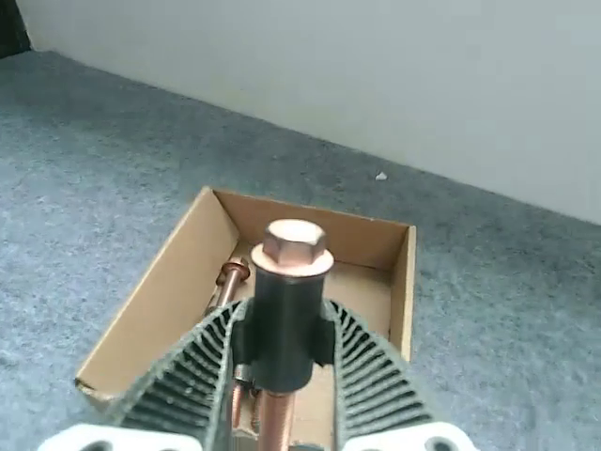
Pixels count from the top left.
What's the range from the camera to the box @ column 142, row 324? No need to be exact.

The box @ column 142, row 324 sits about 0.23m away.

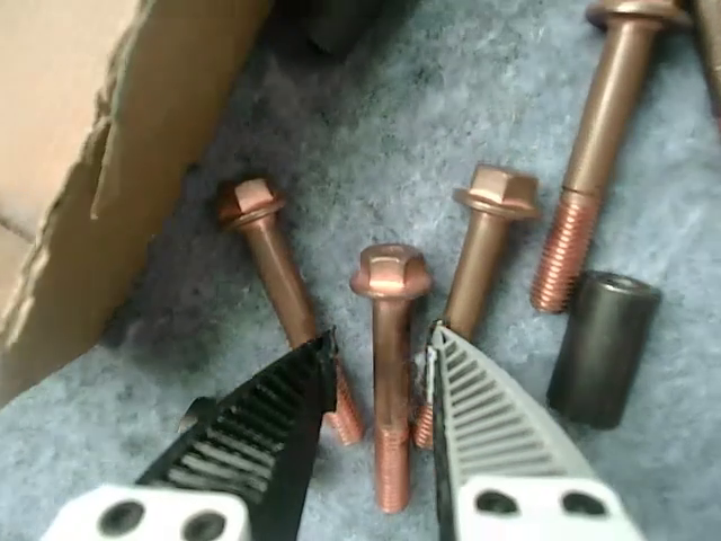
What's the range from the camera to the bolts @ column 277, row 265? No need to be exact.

The bolts @ column 277, row 265 sits about 0.13m away.

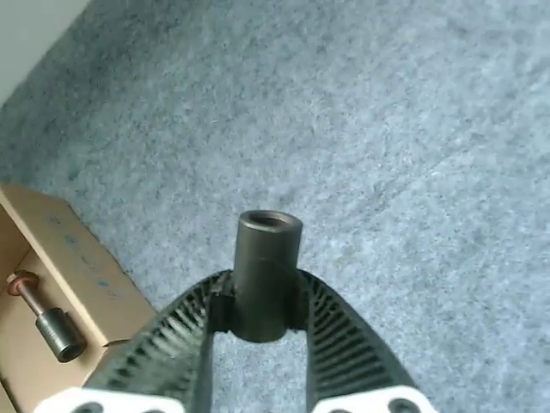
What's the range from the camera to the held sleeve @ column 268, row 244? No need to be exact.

The held sleeve @ column 268, row 244 sits about 0.10m away.

